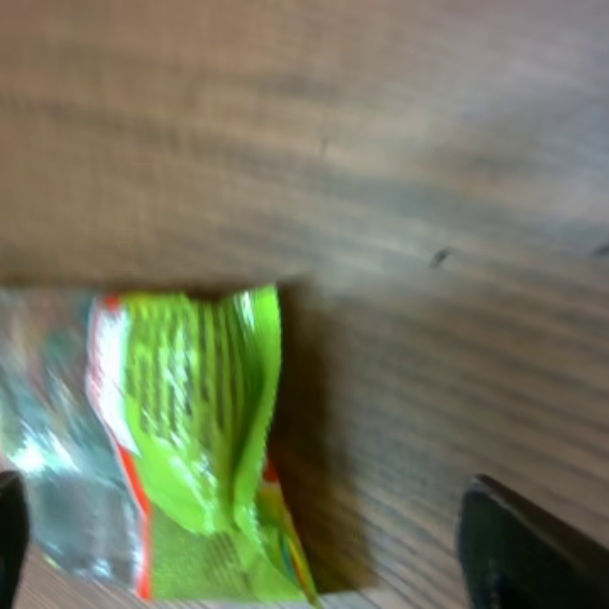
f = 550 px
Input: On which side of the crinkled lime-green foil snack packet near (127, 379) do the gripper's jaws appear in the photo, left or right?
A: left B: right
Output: B
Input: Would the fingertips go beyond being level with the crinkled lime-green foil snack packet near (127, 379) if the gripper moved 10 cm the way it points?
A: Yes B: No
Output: A
